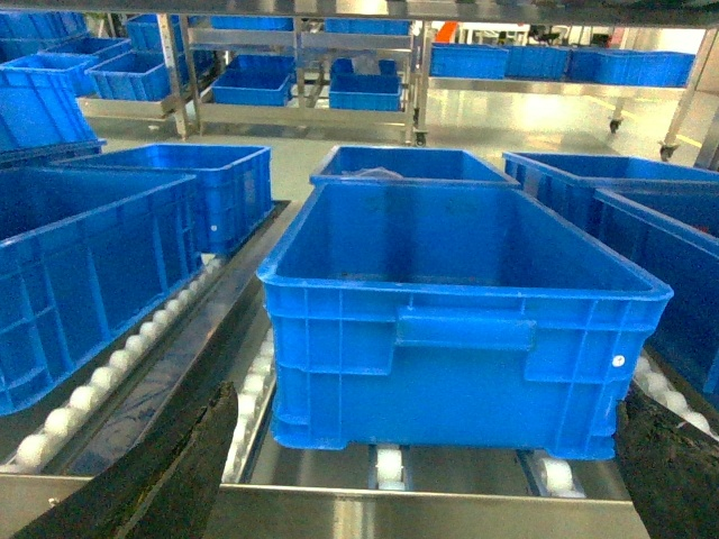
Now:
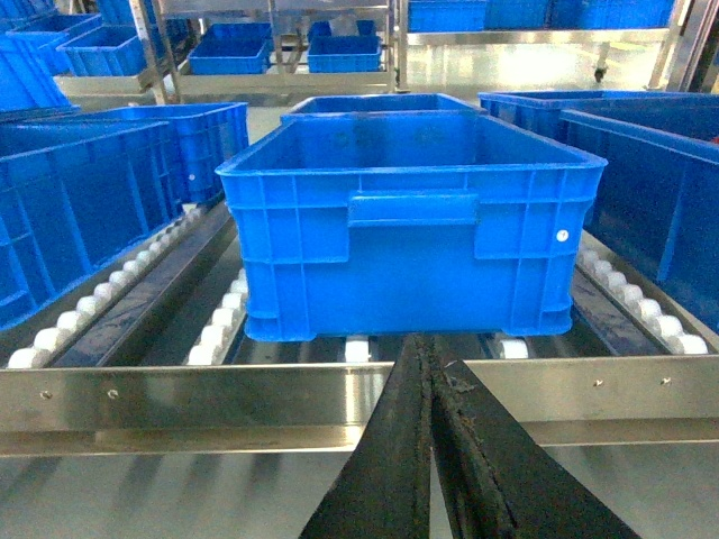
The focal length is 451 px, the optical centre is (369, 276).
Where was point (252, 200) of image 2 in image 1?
[294, 309]
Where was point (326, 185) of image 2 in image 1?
[374, 300]
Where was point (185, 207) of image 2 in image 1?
[204, 257]
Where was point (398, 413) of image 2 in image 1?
on the gripper
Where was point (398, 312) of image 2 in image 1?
[436, 426]
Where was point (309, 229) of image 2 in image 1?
[352, 341]
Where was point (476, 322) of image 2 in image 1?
[518, 441]
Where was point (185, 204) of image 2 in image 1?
[205, 255]
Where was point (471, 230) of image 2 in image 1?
[523, 354]
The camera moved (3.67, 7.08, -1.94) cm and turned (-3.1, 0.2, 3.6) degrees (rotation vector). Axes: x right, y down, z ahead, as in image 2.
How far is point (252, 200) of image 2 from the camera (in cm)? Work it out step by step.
Match in image 1: (294, 309)
Lens distortion: small
With the camera's turn undone = (294, 309) rotated by (3.1, -0.2, -3.6) degrees = (294, 289)
Disparity in y = 289 - 200 = 89 px
Pixels from centre = 289 - 276 = 13 px
Depth = (focal length * move down - pixels from centre * move ahead) / disparity = (451 * 7.08 - 13 * (-1.94)) / 89 = (3193.08 - (-25.22)) / 89 = 3218.3 / 89 = 36.2 cm
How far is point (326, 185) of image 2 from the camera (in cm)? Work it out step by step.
Match in image 1: (374, 300)
Lens distortion: small
With the camera's turn undone = (374, 300) rotated by (3.1, -0.2, -3.6) degrees = (373, 275)
Disparity in y = 275 - 185 = 90 px
Pixels from centre = 275 - 276 = -1 px
Depth = (focal length * move down - pixels from centre * move ahead) / disparity = (451 * 7.08 - (-1) * (-1.94)) / 90 = (3193.08 - 1.94) / 90 = 3191.14 / 90 = 35.5 cm
